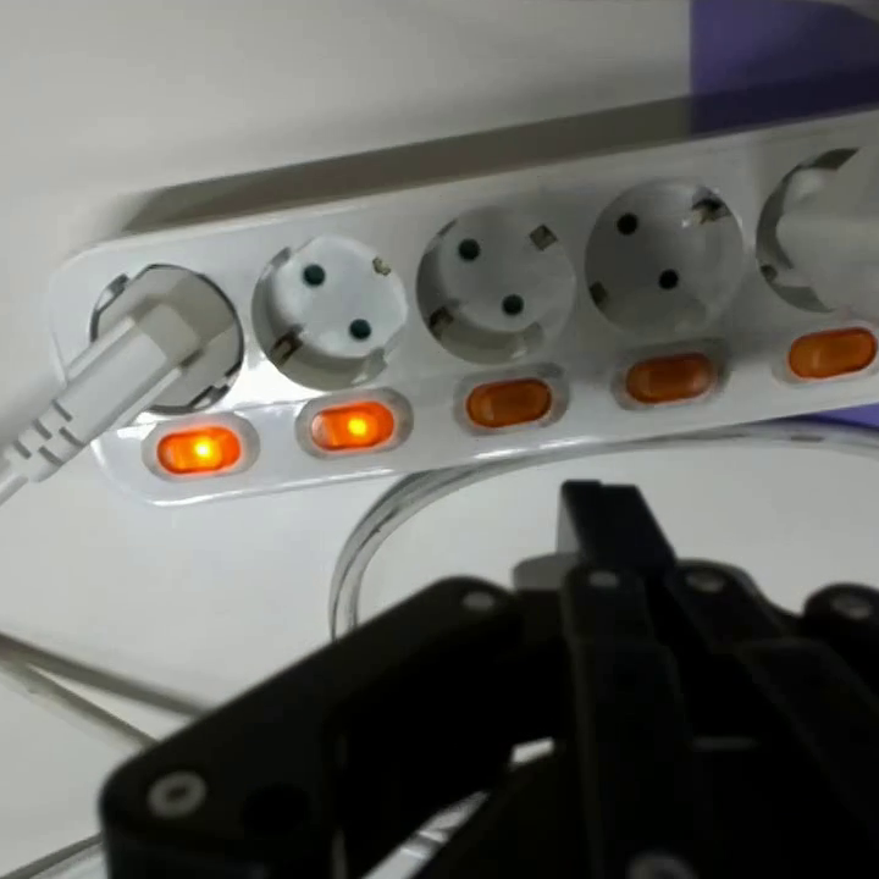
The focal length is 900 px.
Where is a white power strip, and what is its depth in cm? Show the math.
Position in the image: (415, 294)
Edge pixels: (615, 153), (654, 435)
Apparent size = √((654 - 615)² + (435 - 153)²) = 285 px
True size ≈ 7.3 cm
Distance = focal length × true size / apparent size = 900 × 7.3 / 285 = 23.1 cm
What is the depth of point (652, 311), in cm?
23.5
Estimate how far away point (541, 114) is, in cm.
24.6
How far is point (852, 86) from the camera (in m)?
0.244
